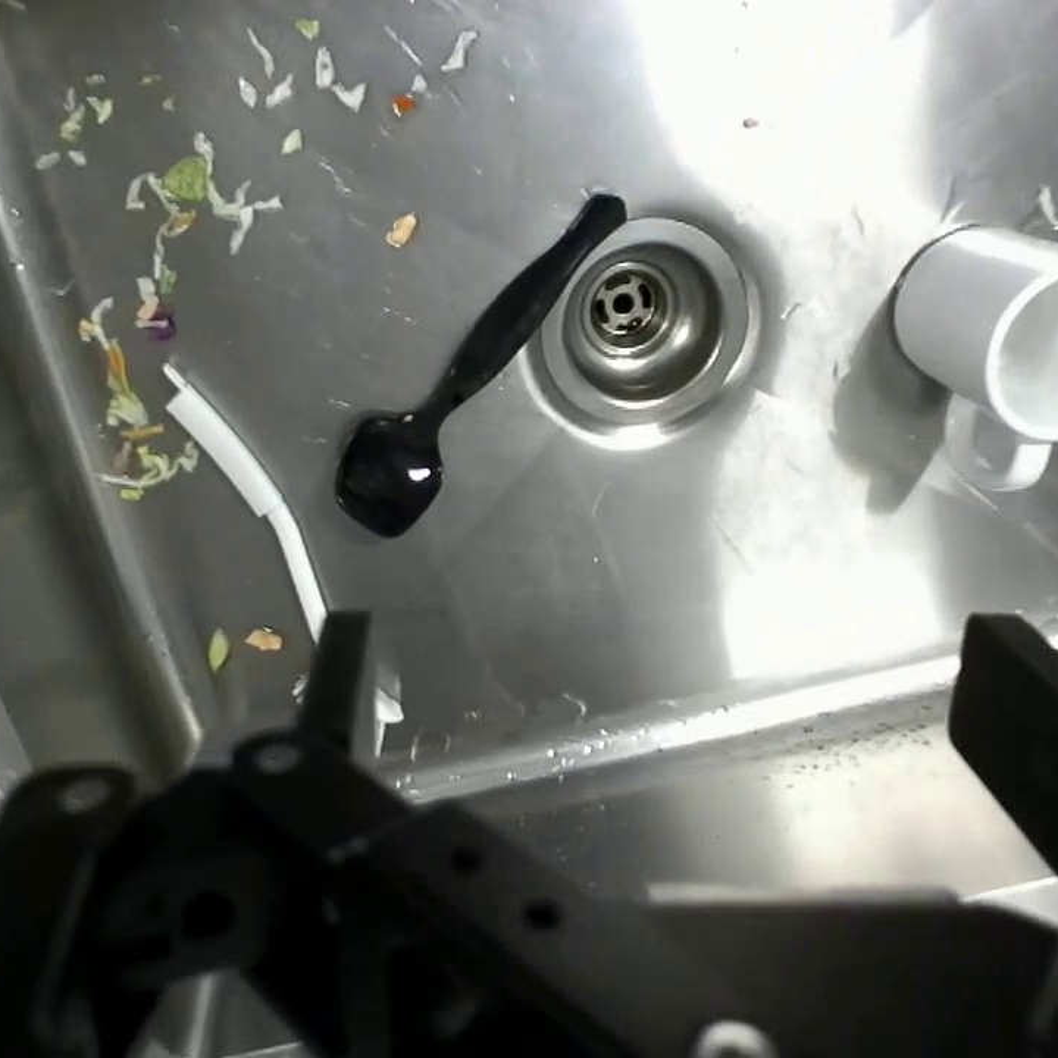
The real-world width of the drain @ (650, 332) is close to 12 cm.
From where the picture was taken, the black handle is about 57 cm away.
